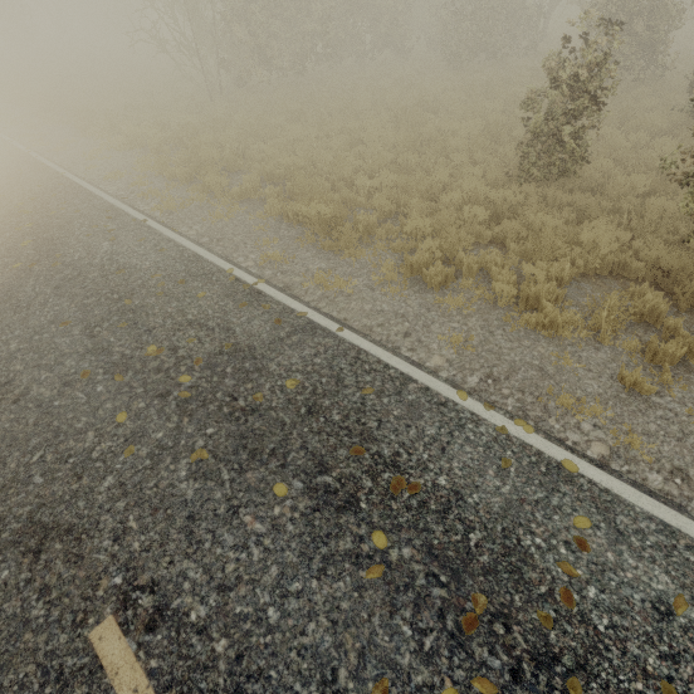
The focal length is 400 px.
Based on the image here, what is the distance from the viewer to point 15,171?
11.4m

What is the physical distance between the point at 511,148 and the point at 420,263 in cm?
542

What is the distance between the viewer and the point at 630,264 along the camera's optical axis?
646 centimetres

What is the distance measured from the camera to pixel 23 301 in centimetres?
645

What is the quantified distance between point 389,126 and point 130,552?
42.8 feet

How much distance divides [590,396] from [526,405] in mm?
796

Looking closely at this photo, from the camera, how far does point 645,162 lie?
8.96m

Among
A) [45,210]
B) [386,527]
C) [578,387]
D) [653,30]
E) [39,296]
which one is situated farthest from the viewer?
[653,30]

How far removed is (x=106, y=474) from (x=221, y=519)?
4.43 feet

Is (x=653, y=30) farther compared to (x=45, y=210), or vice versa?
(x=653, y=30)

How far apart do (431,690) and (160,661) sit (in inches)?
74.1

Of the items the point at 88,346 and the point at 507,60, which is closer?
the point at 88,346

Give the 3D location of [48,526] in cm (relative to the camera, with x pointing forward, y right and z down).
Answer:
(377, -265, 158)

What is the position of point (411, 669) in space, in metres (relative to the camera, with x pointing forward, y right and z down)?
(2.85, 0.45, 2.18)

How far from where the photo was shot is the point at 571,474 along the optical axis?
151 inches

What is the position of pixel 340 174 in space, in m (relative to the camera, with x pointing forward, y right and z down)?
(9.71, -0.16, -4.28)

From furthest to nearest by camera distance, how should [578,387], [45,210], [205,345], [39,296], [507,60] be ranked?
[507,60]
[45,210]
[39,296]
[205,345]
[578,387]

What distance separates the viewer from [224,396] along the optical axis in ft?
15.6

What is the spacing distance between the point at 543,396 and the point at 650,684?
2.61m

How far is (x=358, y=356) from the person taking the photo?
5.18 metres

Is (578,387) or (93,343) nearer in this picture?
(578,387)

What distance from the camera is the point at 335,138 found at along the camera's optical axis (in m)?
11.7

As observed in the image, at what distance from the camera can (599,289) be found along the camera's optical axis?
20.1ft
